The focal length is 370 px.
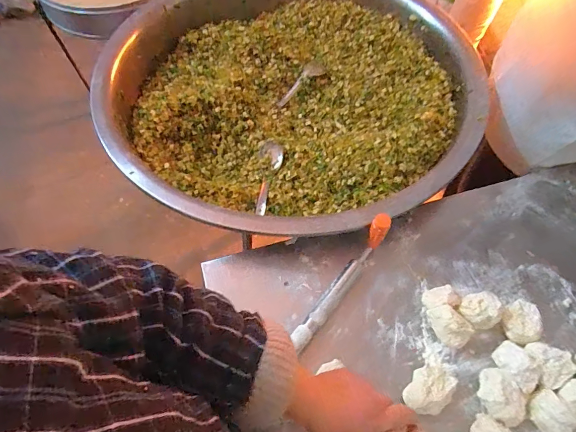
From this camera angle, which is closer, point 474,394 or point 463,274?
point 474,394

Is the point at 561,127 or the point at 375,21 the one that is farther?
the point at 375,21

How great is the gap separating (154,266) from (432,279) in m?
0.414

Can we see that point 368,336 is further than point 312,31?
No

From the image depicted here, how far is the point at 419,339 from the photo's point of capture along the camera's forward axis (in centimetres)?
51.5

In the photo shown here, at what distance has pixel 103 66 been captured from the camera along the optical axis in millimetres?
721

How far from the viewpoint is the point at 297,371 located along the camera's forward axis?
1.149 feet

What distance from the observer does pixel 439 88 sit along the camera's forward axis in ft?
2.363

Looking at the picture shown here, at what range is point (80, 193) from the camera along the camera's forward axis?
4.995 feet

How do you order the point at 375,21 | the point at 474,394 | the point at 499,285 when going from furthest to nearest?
the point at 375,21 → the point at 499,285 → the point at 474,394

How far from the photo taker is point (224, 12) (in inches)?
34.81

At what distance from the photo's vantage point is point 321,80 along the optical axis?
2.700 ft

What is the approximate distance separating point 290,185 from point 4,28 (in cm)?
229.5

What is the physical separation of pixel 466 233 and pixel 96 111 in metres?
0.668

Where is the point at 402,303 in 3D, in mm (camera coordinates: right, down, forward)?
(168, 128, 536)

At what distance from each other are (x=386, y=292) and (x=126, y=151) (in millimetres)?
496

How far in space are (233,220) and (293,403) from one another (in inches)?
10.32

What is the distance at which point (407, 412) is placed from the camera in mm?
411

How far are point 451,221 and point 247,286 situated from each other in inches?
13.79

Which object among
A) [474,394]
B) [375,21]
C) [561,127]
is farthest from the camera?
[375,21]

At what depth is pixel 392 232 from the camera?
0.588 metres

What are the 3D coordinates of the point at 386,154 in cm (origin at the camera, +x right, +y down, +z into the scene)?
(17.5, -11.0, 64.9)

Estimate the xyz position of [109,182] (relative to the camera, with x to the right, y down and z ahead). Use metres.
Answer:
(-0.738, -0.141, 1.510)
